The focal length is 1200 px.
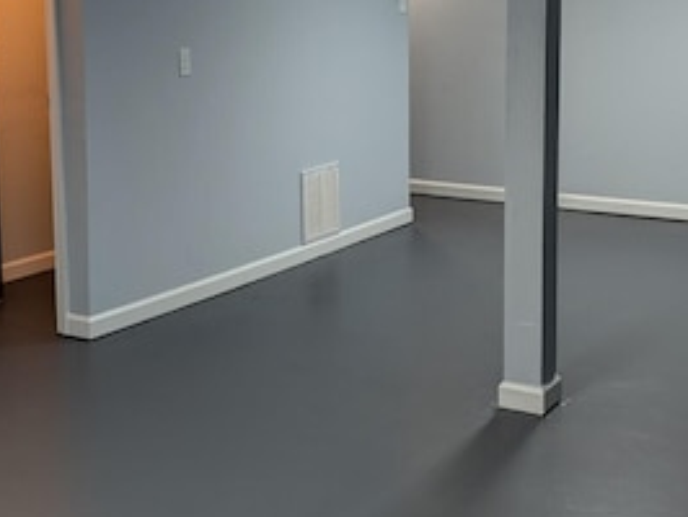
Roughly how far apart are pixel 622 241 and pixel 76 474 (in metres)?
4.13

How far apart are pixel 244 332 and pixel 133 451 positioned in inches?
53.1

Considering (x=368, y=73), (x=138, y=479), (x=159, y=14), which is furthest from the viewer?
(x=368, y=73)

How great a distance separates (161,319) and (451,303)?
53.1 inches

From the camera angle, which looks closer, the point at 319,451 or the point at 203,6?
the point at 319,451

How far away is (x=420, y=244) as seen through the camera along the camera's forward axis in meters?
6.95

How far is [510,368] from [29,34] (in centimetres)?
322

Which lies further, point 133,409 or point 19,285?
point 19,285

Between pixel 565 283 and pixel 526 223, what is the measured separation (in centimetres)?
194

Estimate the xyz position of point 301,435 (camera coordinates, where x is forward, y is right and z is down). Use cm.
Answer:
(406, -14, 58)

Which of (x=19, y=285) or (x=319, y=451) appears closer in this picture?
(x=319, y=451)

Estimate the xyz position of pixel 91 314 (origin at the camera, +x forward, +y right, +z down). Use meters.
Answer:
(5.06, -1.07, 0.23)

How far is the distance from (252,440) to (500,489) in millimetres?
840

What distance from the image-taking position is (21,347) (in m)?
4.97

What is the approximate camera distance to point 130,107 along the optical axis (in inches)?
202

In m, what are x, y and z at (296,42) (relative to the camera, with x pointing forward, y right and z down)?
(6.23, -0.25, -1.13)

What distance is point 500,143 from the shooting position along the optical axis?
8.13 meters

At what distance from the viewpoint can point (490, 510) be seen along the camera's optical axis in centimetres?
352

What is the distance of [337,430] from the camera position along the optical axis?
162 inches

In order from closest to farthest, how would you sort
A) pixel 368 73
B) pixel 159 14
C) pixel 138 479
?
1. pixel 138 479
2. pixel 159 14
3. pixel 368 73

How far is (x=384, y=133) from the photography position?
7167 millimetres

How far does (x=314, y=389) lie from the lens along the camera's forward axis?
4.50 meters

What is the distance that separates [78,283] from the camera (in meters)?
5.05
